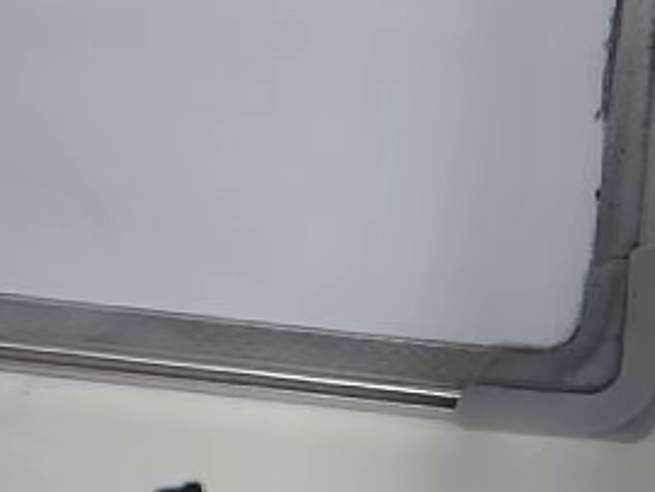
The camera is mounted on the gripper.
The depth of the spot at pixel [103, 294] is 12 inches.
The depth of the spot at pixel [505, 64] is 12 inches.
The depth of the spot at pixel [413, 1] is 12 inches.
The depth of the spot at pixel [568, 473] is 11 inches.
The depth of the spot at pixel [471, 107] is 12 inches.
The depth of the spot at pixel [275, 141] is 12 inches.
